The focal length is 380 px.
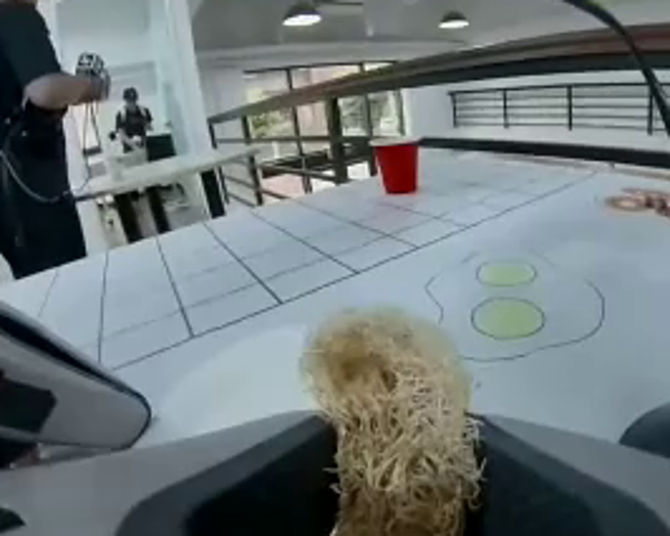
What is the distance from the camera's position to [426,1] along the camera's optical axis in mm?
5906

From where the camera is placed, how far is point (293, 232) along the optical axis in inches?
17.71

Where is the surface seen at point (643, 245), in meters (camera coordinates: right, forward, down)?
(0.268, 0.264, -0.016)

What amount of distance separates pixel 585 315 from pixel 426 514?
0.604ft

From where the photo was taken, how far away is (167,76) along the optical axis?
3.243 metres

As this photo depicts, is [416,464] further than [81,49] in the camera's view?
No

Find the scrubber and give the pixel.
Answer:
(396, 424)

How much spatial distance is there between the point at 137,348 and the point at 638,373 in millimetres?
318

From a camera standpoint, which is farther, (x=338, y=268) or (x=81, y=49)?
(x=81, y=49)

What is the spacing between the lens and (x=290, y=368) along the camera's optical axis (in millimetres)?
222

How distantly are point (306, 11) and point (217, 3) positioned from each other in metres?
1.334

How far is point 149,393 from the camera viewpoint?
0.727 ft

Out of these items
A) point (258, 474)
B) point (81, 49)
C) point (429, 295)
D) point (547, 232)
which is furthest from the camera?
point (81, 49)

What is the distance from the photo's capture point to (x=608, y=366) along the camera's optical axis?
6.44 inches

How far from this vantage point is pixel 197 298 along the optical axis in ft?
1.088

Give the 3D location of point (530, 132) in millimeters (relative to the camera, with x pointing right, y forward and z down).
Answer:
(3958, 6805, -2810)

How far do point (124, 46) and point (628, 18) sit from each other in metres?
6.866

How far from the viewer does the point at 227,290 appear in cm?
33.5
